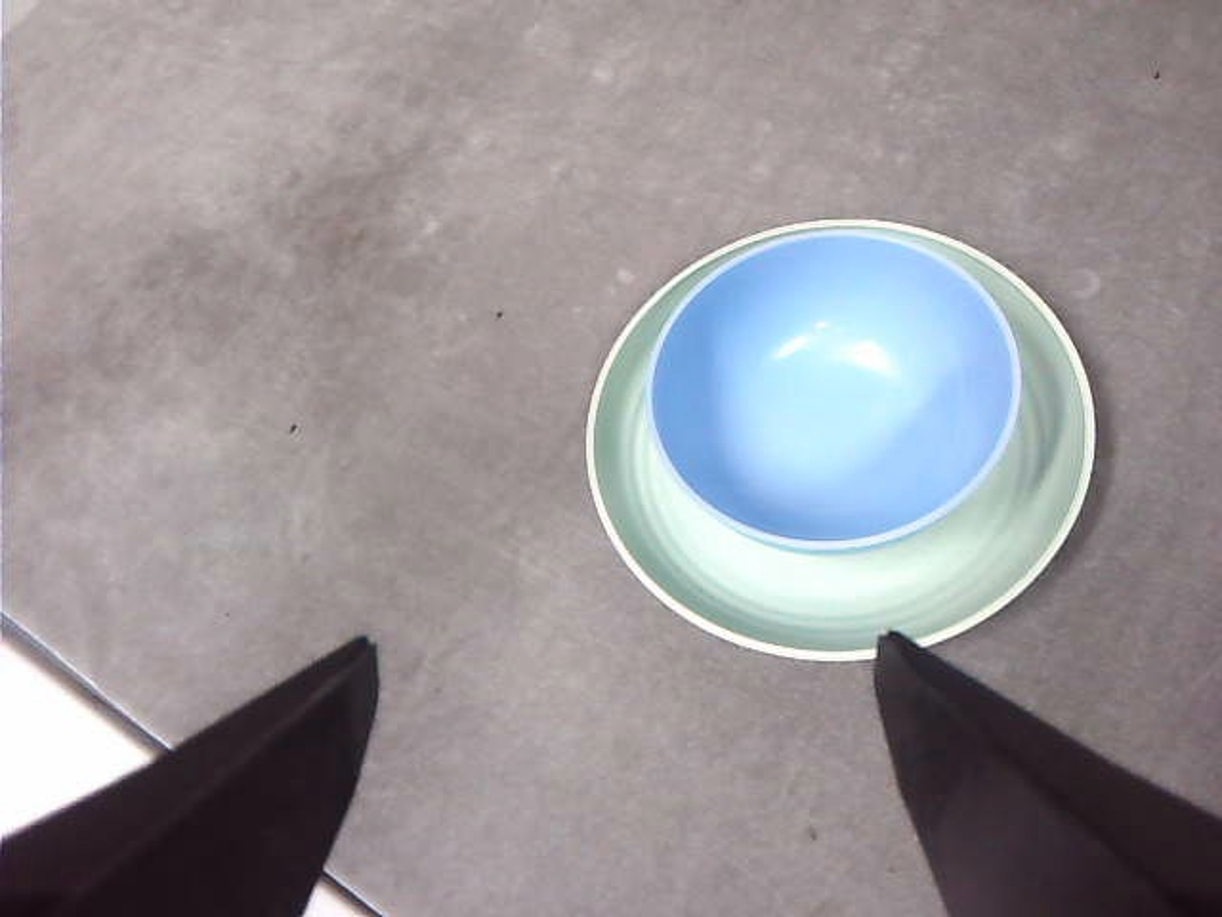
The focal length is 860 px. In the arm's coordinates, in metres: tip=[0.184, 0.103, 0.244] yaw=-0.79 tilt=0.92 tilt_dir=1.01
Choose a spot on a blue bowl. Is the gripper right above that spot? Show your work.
Blue bowl: at (837, 377)
Spot straight below the gripper: (800, 837)
Error right in the image: about 0.034 m
Error up in the image: about 0.188 m
Image right, in the arm's axes = (cos(yaw), sin(yaw)) = (cos(-0.79), sin(-0.79)) = (0.704, -0.710)
Image up, in the arm's axes = (-sin(yaw), cos(yaw)) = (0.710, 0.704)
Move = error right * image right + error up * image up = 0.034 * (0.704, -0.710) + 0.188 * (0.710, 0.704) = (0.157, 0.108) m
Target = tip + move = (0.184, 0.103) + (0.157, 0.108) = (0.341, 0.211) m
Distance to move = sqrt(0.157^2 + 0.108^2) = 0.191 m
Lined up (within 0.02 m)? 0.191 >= 0.02, so no
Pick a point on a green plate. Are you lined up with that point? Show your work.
Green plate: at (930, 583)
Spot straight below the gripper: (800, 837)
Error right in the image: about 0.058 m
Error up in the image: about 0.089 m
Image right, in the arm's axes = (cos(yaw), sin(yaw)) = (cos(-0.79), sin(-0.79)) = (0.704, -0.710)
Image up, in the arm's axes = (-sin(yaw), cos(yaw)) = (0.710, 0.704)
Move = error right * image right + error up * image up = 0.058 * (0.704, -0.710) + 0.089 * (0.710, 0.704) = (0.104, 0.021) m
Target = tip + move = (0.184, 0.103) + (0.104, 0.021) = (0.288, 0.124) m
Distance to move = sqrt(0.104^2 + 0.021^2) = 0.106 m
Lined up (within 0.02 m)? 0.106 >= 0.02, so no
